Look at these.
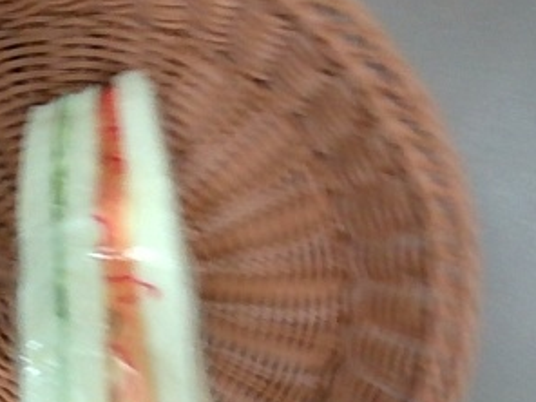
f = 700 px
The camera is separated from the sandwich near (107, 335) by twenty centimetres.
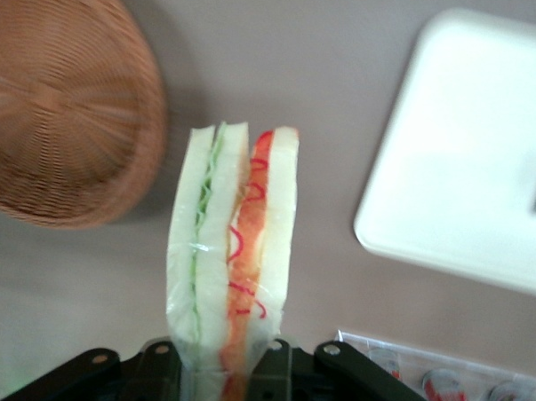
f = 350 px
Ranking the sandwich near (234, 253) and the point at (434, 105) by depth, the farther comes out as the point at (434, 105).
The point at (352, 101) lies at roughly thirty-seven centimetres from the camera.
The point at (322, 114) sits thirty-eight centimetres from the camera.
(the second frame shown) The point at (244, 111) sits thirty-nine centimetres from the camera.
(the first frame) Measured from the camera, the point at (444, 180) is twenty-five centimetres away.
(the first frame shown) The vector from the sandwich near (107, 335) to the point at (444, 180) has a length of twelve centimetres.
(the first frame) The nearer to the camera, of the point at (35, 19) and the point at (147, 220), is the point at (147, 220).
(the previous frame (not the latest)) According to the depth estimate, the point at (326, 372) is thirty centimetres from the camera.
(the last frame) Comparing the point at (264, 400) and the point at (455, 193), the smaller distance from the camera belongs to the point at (264, 400).
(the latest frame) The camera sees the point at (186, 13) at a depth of thirty-six centimetres.
